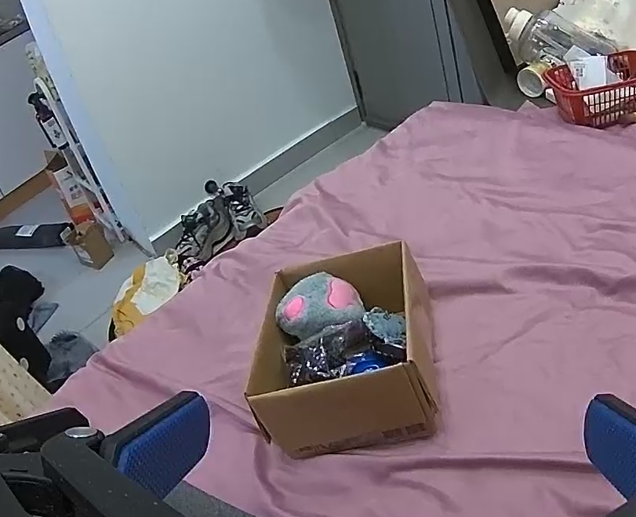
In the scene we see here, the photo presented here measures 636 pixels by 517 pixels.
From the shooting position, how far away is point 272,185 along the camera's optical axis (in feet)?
6.35

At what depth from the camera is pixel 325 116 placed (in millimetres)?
2004

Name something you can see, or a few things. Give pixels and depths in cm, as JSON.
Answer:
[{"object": "open cardboard box", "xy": [354, 422], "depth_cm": 49.1}, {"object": "mauve sheet", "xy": [612, 249], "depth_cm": 60.5}, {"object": "red basket", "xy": [614, 92], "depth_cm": 82.2}]

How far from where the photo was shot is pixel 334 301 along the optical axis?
0.59m

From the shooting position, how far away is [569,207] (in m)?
0.69

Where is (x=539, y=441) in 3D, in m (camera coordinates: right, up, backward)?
(0.187, -0.159, -0.462)

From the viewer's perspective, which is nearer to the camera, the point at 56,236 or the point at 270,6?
the point at 270,6

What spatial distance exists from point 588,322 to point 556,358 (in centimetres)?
5.6

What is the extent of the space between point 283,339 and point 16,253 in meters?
1.90

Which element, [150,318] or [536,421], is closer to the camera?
[536,421]

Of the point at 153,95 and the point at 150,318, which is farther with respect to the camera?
the point at 153,95

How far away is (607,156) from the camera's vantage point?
29.43 inches

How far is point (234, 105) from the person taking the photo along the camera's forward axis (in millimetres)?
1781

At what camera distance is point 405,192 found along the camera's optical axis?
2.720 ft

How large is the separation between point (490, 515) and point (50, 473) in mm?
427

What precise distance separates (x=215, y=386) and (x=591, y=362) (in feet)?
1.34

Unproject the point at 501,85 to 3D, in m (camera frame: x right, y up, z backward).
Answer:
(0.347, 0.334, -1.052)

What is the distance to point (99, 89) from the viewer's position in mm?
1519
